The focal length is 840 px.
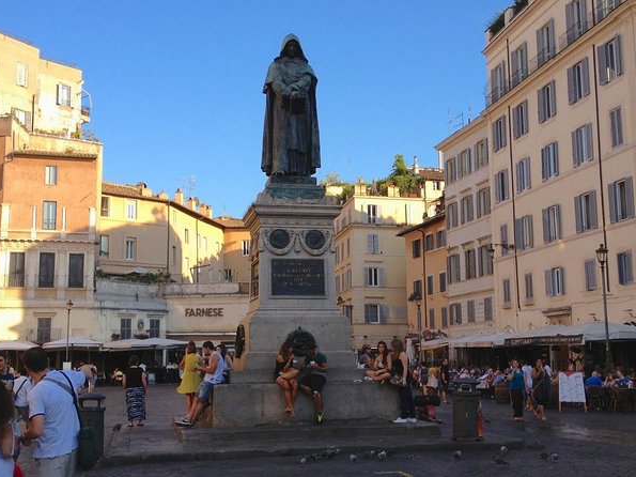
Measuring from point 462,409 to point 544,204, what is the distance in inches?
1102

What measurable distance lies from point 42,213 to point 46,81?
13.4 metres

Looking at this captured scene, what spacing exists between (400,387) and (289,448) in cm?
279

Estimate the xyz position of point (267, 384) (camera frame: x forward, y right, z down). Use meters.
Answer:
(13.51, -0.81, 2.34)

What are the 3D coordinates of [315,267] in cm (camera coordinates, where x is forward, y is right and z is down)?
(1463, -4, 51)

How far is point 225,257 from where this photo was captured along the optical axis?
2942 inches

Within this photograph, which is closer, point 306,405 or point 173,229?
point 306,405

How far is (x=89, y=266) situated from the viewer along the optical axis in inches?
2052

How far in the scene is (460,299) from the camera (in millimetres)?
50182

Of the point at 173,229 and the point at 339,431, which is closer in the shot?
the point at 339,431

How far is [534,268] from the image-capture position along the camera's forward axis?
134 ft

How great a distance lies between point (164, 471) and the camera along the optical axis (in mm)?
11019

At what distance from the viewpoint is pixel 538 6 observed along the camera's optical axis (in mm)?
40829

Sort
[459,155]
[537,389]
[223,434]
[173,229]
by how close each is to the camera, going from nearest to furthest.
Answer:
[223,434] < [537,389] < [459,155] < [173,229]

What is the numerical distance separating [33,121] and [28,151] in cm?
809

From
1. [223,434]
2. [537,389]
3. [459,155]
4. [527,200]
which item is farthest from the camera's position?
[459,155]

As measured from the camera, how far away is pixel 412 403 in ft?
46.8

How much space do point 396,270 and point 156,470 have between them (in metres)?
57.5

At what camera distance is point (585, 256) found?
3596cm

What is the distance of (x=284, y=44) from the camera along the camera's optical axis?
15916mm

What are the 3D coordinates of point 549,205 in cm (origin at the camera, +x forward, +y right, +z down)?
(3911, 1074, -151)

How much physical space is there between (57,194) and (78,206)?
152 centimetres

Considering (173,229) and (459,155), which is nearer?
(459,155)
